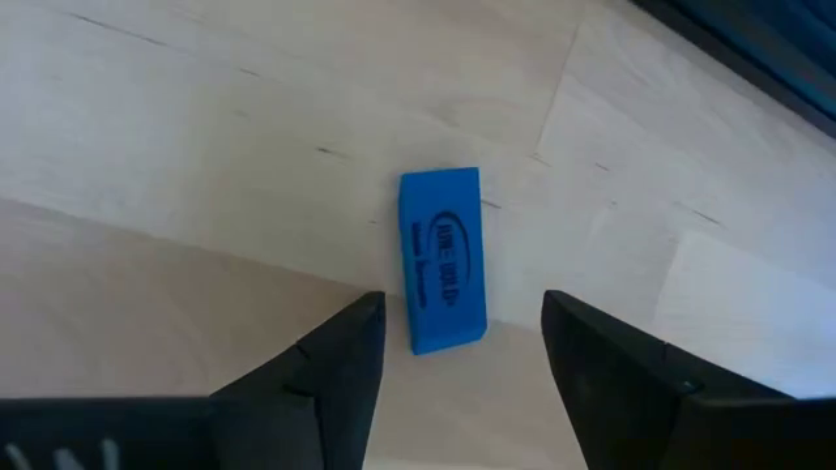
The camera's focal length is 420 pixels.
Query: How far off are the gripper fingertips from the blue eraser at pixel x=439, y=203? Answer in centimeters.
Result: About 2.9cm.
